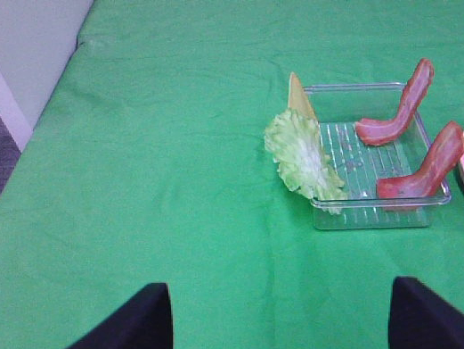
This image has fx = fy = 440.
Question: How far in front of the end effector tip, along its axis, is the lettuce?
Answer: 30.5 centimetres.

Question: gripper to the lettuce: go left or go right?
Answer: Right.

